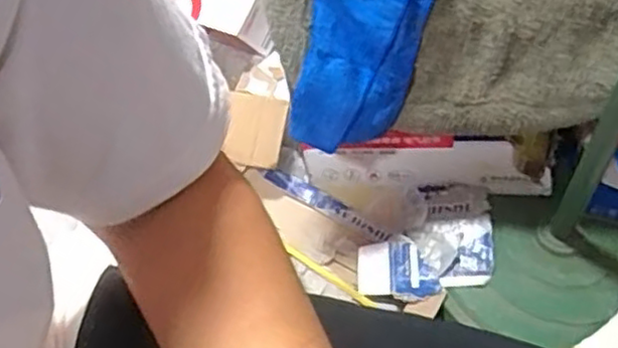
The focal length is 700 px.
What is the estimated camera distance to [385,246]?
1.153 m

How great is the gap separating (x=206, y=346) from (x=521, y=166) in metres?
0.890

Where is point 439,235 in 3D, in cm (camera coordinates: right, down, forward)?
(21.6, 9.9, 114.6)

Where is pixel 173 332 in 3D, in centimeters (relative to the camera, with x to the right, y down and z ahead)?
(-6.9, 8.1, 37.1)

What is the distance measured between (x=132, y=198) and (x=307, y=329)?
11.0 centimetres

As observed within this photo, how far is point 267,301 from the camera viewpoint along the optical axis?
35.8 centimetres

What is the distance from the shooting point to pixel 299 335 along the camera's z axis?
0.352 meters

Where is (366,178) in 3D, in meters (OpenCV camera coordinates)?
(0.103, 0.006, 1.209)

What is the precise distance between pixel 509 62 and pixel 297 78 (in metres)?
0.304

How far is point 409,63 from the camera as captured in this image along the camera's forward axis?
37.79 inches

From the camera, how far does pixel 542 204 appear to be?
45.95 inches

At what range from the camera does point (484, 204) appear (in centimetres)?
117.4

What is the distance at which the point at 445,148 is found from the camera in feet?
3.749

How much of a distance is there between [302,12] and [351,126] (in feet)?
0.597

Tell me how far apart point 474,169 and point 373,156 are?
0.170 m

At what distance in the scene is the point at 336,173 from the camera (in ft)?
3.987

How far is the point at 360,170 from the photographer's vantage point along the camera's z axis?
1203 mm

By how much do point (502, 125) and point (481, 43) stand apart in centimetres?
12.9
